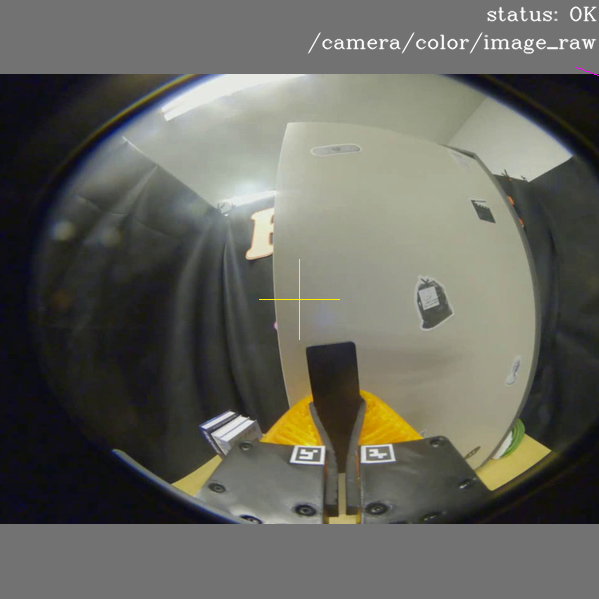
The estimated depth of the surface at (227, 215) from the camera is 1104 mm.
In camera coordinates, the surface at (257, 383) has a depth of 808 mm.
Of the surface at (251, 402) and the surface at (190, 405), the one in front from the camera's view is the surface at (190, 405).
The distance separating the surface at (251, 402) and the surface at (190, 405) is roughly 290 mm.
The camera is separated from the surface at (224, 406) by 758 mm.
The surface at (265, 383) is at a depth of 793 mm.
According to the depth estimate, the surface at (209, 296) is 899 mm from the camera.
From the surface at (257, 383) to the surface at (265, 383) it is 44 mm.
